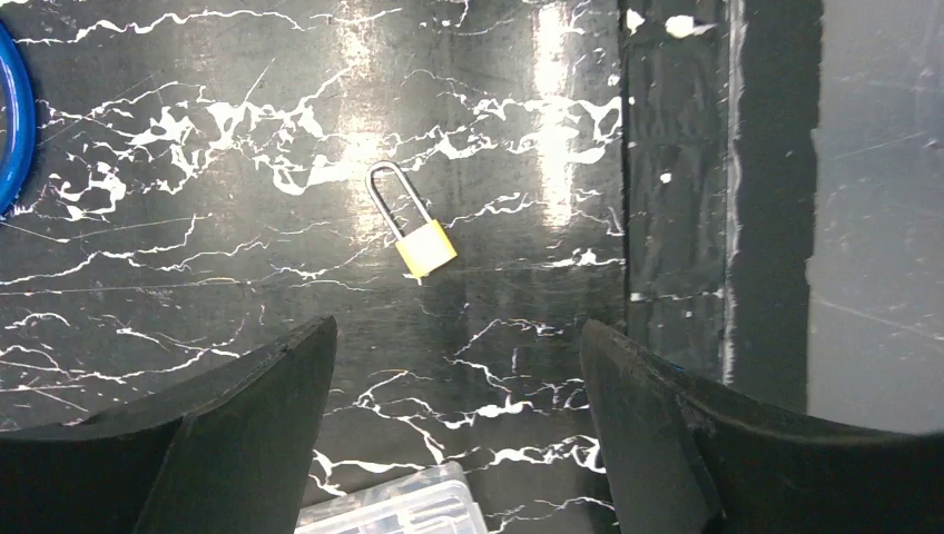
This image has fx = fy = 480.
Prompt: Test: the padlock at [424, 247] width greater than 70 mm? True or false?
Response: False

Prompt: Tell me the actual length of the padlock at [424, 247]. I need it in millimeters. Roughly is fine.
Response: Approximately 91 mm

